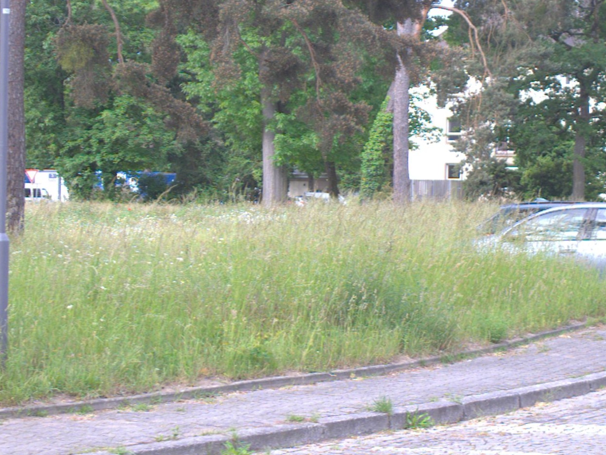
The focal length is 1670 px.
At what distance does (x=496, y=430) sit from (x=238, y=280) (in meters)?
3.90

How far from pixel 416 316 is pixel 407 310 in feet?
0.52

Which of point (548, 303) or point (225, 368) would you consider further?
point (548, 303)

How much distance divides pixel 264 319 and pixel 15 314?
285 centimetres

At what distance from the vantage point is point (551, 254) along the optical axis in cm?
1976

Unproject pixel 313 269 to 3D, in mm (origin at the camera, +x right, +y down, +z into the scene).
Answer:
(94, 368, 14722)

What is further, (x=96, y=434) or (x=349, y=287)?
(x=349, y=287)

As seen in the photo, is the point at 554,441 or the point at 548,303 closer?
the point at 554,441

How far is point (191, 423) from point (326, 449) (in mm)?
948

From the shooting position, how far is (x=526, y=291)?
17778 mm

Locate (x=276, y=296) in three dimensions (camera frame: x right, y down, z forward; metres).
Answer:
(-0.22, 0.56, 13.70)

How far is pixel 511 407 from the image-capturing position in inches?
494

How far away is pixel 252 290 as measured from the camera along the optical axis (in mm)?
13493

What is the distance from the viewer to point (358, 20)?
22.9 m

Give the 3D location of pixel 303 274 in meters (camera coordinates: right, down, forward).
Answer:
(0.00, 0.41, 14.75)

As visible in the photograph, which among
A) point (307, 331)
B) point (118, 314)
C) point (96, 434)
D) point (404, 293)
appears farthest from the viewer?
point (404, 293)

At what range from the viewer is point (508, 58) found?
73.0 metres

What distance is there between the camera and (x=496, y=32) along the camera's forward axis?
73319 millimetres

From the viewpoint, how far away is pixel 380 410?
38.2 feet

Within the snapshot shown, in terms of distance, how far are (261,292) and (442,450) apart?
131 inches

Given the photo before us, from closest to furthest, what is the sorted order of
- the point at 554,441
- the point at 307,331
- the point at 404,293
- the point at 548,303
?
the point at 554,441 → the point at 307,331 → the point at 404,293 → the point at 548,303

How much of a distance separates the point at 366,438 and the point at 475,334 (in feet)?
14.2

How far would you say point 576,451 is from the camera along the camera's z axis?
1055cm
